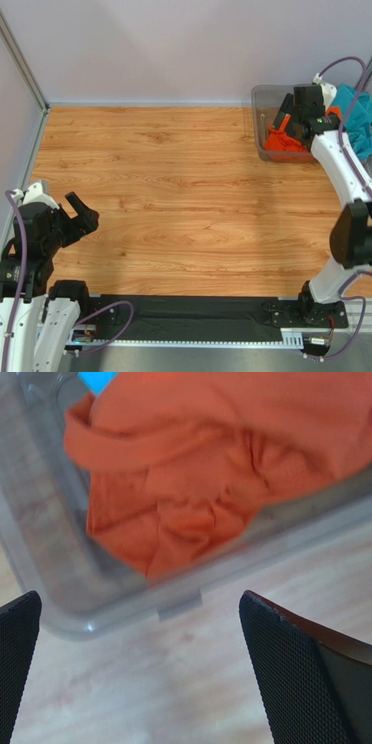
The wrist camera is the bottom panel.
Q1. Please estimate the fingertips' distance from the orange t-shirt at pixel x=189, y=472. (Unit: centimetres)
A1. 14.5 centimetres

